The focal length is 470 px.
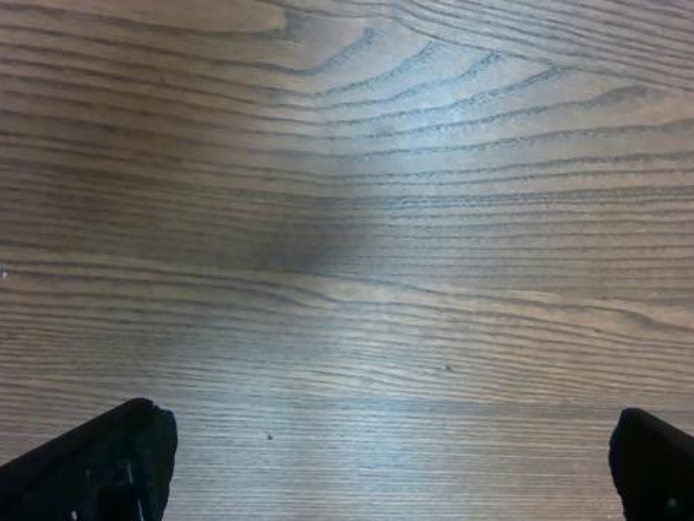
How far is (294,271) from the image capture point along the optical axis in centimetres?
24.4

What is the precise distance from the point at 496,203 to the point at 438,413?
12.9cm

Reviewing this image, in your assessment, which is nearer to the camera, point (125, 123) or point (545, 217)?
point (125, 123)

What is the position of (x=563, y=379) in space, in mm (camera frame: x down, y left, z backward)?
(74, -134, -280)

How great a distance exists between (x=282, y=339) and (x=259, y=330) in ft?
0.043

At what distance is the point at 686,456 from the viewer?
0.224ft

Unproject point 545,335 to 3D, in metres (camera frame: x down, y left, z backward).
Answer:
(0.044, -0.118, -0.269)

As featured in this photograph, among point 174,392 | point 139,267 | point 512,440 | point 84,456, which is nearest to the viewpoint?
point 84,456

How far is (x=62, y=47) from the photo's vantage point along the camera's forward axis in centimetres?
20.6

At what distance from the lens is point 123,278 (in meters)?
0.237

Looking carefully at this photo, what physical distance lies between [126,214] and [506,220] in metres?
0.189

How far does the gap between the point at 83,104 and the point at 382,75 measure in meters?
0.132

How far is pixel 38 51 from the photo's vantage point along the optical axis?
20.6 centimetres

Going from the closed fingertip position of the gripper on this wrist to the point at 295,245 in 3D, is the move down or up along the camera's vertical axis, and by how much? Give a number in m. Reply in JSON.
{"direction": "up", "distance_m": 0.042}

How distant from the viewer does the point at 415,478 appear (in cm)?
29.1

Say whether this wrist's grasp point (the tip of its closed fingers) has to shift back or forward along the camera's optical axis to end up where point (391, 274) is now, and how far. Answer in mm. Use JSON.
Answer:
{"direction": "forward", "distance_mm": 154}

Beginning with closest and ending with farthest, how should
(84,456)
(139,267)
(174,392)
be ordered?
(84,456) → (139,267) → (174,392)

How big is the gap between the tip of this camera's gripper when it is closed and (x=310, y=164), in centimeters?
15.8

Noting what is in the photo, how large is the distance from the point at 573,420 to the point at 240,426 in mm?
206

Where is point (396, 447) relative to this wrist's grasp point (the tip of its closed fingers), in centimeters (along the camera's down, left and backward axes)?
(8.0, -2.3, -18.8)

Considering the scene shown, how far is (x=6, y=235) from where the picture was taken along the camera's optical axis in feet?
0.745

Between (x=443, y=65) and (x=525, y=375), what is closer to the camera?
(x=443, y=65)

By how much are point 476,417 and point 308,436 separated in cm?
10.2

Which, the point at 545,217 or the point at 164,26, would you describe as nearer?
the point at 164,26

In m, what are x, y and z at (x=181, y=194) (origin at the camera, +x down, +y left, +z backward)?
(-0.031, 0.077, -0.228)

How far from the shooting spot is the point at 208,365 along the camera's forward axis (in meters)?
0.255

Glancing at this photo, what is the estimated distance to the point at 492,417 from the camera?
283 mm
